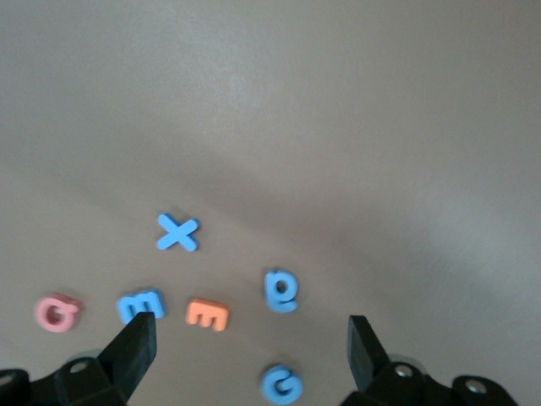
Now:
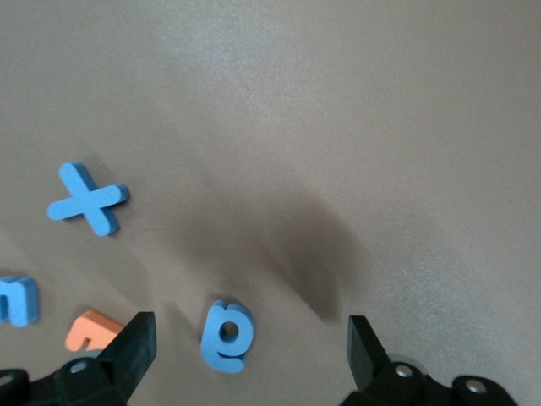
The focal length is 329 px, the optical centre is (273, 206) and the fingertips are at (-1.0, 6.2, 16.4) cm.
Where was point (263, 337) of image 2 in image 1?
[304, 284]
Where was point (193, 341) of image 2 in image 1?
[262, 299]
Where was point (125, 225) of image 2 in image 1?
[203, 241]
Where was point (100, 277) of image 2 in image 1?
[196, 276]
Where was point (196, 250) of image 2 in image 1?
[249, 245]
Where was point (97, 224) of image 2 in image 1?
[187, 245]
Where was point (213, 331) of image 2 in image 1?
[271, 289]
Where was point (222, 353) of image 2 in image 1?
[281, 300]
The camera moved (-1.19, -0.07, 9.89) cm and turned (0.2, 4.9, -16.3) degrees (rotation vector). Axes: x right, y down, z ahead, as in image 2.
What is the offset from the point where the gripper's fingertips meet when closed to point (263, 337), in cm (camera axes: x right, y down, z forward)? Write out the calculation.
Same point in image 1: (304, 284)
Lens distortion: small
Without the rotation = (304, 284) rotated by (-0.2, -4.9, 16.3) degrees = (253, 287)
Parallax in y = 287 - 337 = -50 px
Pixels from centre = 287 - 206 = 81 px
Depth = (focal length * move down - pixels from centre * move ahead) / parallax = (329 * (-0.07) - 81 * 9.89) / (-50) = (-23.03 - 801.09) / (-50) = -824.12 / (-50) = 16.5 cm
Right of the camera = (x - centre x) * depth / focal length = (263 - 273) * 16.5 / 329 = -0.5 cm
Down from the camera = (y - centre y) * depth / focal length = (337 - 206) * 16.5 / 329 = 6.6 cm
Offset = (right, down, depth) - fingertips = (-0.5, 6.6, 16.5) - (-1.0, 6.2, 16.4) = (0.5, 0.4, 0.1) cm
Is that point where the fingertips would close? yes
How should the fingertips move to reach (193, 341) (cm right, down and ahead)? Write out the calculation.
Same point in image 1: (262, 299)
Lens distortion: small
Without the rotation = (262, 299) rotated by (-0.2, -4.9, 16.3) degrees = (208, 290)
Parallax in y = 290 - 341 = -51 px
Pixels from centre = 290 - 206 = 84 px
Depth = (focal length * move down - pixels from centre * move ahead) / parallax = (329 * (-0.07) - 84 * 9.89) / (-51) = (-23.03 - 830.76) / (-51) = -853.79 / (-51) = 16.7 cm
Right of the camera = (x - centre x) * depth / focal length = (193 - 273) * 16.7 / 329 = -4.1 cm
Down from the camera = (y - centre y) * depth / focal length = (341 - 206) * 16.7 / 329 = 6.9 cm
Offset = (right, down, depth) - fingertips = (-4.1, 6.9, 16.7) - (-1.0, 6.2, 16.4) = (-3.1, 0.7, 0.3) cm
Is that point where the fingertips would close? maybe
